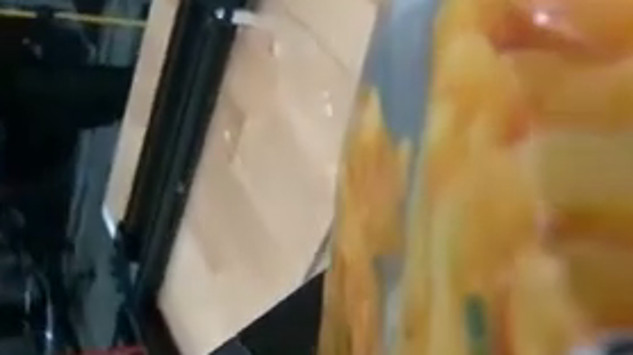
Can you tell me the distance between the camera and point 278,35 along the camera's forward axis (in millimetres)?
532

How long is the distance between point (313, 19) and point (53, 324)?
3.557 metres

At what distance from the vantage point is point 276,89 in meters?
0.537

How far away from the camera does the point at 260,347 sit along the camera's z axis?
0.075m

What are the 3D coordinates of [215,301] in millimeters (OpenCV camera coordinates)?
(-80, 101, 627)

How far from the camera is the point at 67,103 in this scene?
230.8 centimetres

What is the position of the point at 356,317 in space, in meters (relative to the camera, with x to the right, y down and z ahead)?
(0.004, 0.014, 0.075)

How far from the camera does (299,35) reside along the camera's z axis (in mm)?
508

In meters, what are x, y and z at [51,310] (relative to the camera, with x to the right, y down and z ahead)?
(-1.238, 0.628, 3.763)

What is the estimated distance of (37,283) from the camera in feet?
12.558

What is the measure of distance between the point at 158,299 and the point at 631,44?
702mm

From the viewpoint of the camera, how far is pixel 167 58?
0.652 meters

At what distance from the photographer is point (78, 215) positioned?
382.2cm

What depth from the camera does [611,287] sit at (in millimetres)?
54
